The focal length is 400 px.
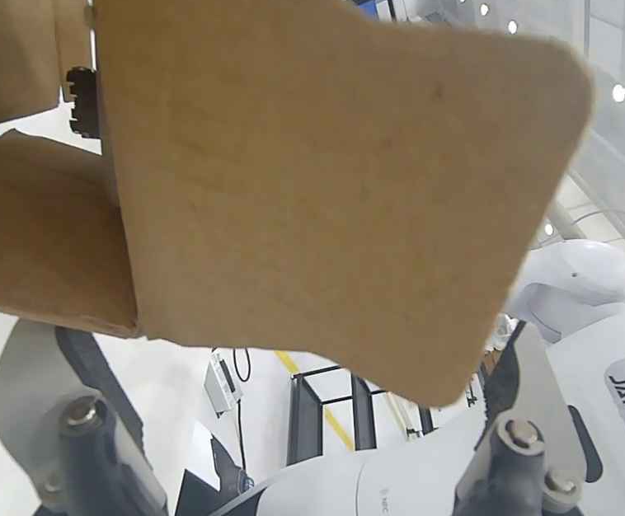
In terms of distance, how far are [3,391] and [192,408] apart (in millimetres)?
442

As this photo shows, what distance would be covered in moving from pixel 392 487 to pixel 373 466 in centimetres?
4.7

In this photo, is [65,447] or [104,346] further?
[104,346]

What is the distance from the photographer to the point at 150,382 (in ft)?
1.36

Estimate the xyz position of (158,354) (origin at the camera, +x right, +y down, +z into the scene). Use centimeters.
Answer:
(-17.7, 11.0, 44.3)

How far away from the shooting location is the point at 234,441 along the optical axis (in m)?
1.59

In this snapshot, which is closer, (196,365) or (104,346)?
(104,346)

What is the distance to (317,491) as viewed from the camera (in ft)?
1.67

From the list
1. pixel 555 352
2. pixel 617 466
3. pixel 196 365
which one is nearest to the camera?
pixel 617 466

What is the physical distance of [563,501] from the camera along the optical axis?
0.07 metres

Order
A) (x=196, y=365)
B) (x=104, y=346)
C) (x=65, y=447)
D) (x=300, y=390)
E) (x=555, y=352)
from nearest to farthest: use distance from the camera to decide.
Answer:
1. (x=65, y=447)
2. (x=104, y=346)
3. (x=555, y=352)
4. (x=196, y=365)
5. (x=300, y=390)

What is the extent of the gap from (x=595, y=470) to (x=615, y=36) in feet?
17.19

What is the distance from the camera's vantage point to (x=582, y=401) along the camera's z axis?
339 millimetres

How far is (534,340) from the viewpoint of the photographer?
109mm

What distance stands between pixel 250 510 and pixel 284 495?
0.10 m

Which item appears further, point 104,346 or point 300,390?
point 300,390

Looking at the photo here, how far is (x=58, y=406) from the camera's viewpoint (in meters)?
0.07

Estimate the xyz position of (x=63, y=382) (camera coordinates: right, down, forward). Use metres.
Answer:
(-0.052, 0.026, 0.078)

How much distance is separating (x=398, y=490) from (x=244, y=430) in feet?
4.66

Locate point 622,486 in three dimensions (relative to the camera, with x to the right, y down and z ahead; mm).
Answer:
(243, 176, 278)

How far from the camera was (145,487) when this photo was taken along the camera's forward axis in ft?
0.22

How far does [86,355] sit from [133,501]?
4.1cm

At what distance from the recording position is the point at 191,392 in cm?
48.2
